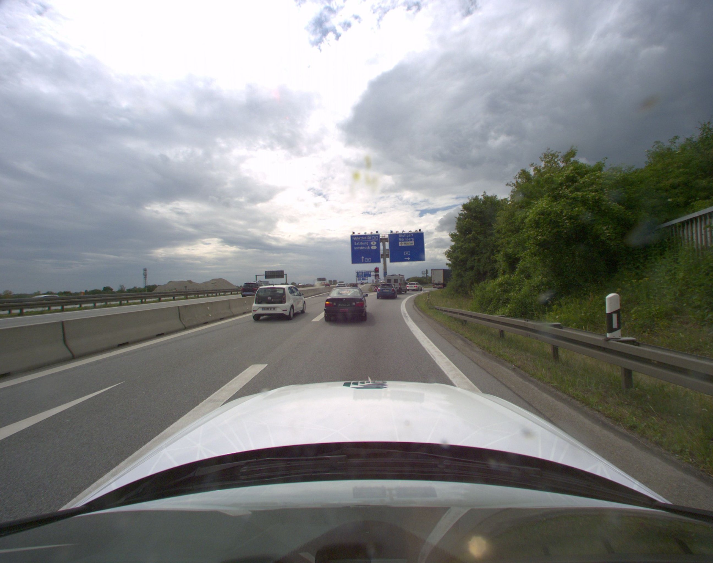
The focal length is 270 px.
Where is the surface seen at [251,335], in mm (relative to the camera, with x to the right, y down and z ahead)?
(-3304, 1659, 8044)

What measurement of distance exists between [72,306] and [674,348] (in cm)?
3103

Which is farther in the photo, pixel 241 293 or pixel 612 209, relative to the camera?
pixel 241 293

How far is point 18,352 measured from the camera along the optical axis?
4.90m

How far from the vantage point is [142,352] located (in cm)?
619

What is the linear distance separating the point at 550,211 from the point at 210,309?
1355 centimetres

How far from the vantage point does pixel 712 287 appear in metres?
4.60

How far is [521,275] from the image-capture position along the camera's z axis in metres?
12.6

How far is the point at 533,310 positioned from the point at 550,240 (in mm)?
2567

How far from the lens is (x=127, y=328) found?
283 inches

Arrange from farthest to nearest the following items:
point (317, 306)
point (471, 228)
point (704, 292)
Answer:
point (471, 228) > point (317, 306) > point (704, 292)

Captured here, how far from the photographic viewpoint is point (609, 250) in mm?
9592

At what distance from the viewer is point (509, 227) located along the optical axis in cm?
1436

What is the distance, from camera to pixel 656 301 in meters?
6.49

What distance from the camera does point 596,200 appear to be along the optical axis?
29.0 ft

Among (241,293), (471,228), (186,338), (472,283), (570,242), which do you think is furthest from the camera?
(241,293)

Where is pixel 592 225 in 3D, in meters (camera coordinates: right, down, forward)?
(7.52, -1.74, 8.70)

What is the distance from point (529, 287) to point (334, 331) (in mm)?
8030

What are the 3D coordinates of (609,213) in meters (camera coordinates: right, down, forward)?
(8.01, -2.11, 8.60)

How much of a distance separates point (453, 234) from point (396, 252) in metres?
27.6

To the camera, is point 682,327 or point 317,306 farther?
point 317,306

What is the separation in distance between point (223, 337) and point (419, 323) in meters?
6.37

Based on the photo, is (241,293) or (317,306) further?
(241,293)
